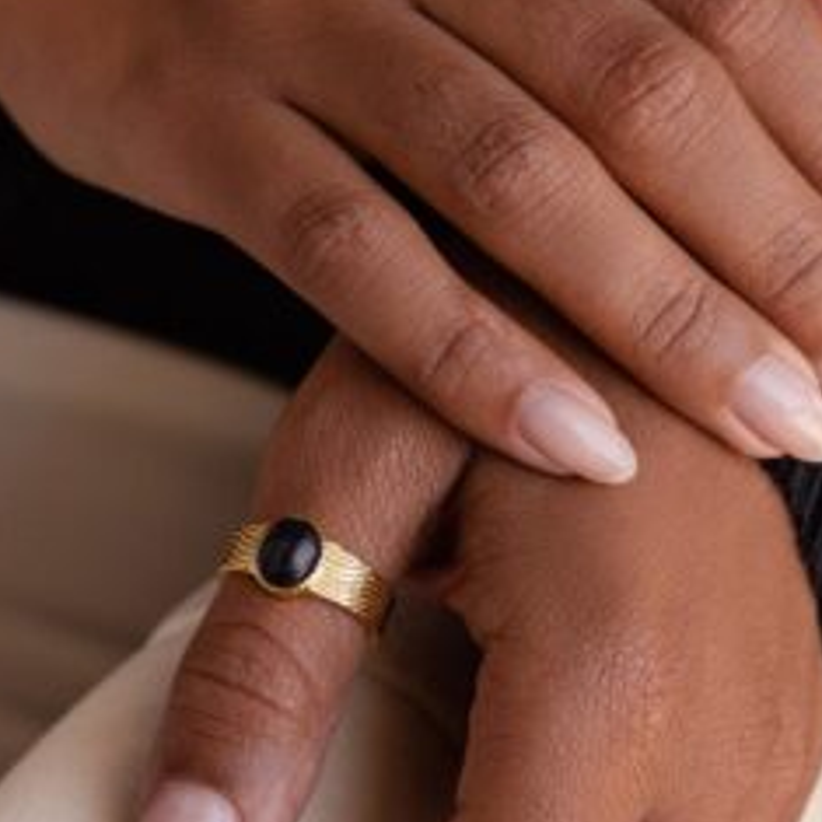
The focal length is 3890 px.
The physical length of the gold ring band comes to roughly 0.8 in.
